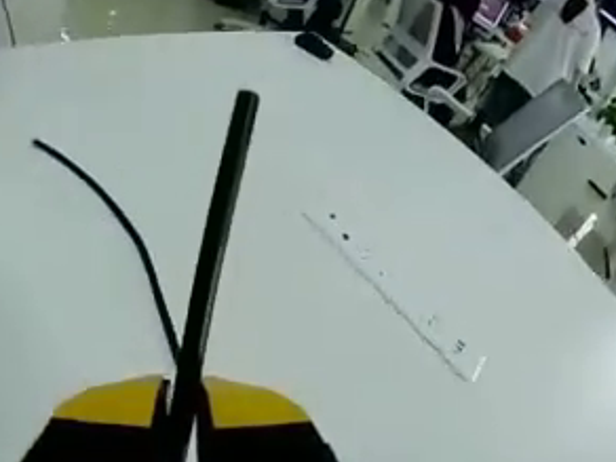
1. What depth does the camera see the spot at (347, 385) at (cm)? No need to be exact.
41 centimeters
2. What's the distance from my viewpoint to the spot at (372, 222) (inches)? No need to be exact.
24 inches
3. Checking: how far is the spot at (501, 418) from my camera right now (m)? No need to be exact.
0.47 meters
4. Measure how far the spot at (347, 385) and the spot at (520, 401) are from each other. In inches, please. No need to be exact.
11 inches
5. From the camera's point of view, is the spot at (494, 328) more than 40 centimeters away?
Yes
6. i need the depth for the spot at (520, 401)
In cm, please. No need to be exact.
50 centimeters
